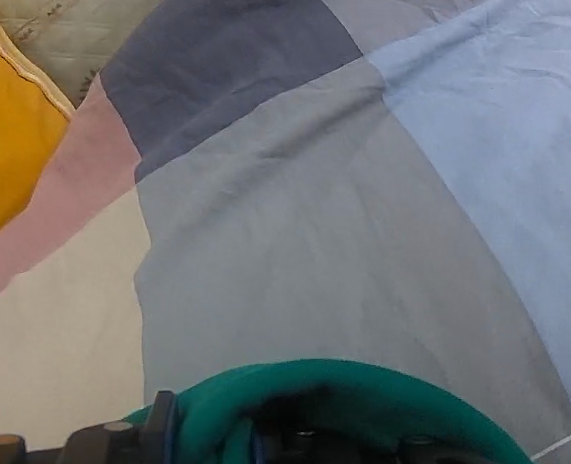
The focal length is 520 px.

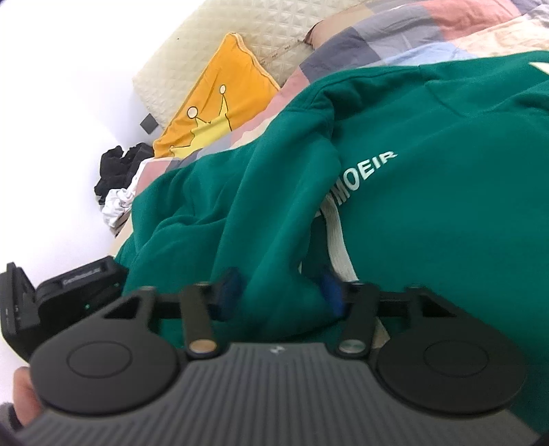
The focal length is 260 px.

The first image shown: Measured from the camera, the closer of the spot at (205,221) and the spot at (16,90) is the spot at (205,221).
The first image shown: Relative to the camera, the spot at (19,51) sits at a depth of 22.6 in.
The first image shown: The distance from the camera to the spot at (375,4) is 12.4 in.
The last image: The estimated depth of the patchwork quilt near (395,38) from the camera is 15.8 in.
